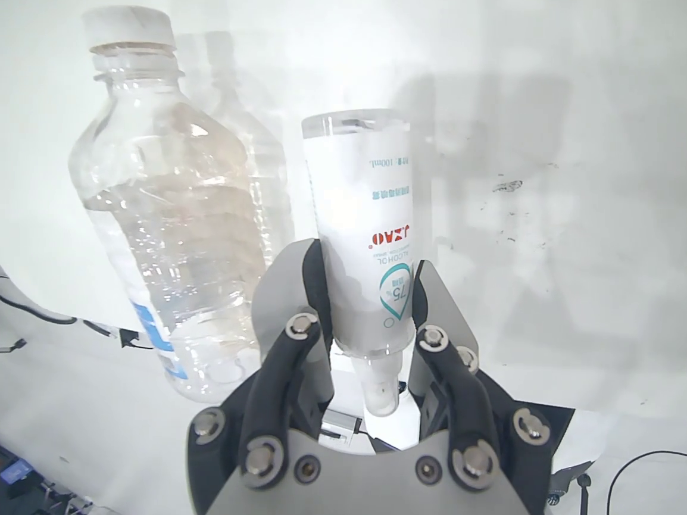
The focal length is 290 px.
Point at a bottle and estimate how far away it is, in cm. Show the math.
Location: (159, 180)
Edges: (97, 234), (245, 162)
Apparent size = √((245 − 97)² + (234 − 162)²) = 165 px
Actual size ≈ 6.7 cm
Depth = focal length × actual size ÷ apparent size = 290 × 6.7 ÷ 165 = 11.8 cm
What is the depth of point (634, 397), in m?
0.181
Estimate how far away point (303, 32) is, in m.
0.116
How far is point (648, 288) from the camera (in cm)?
14.2
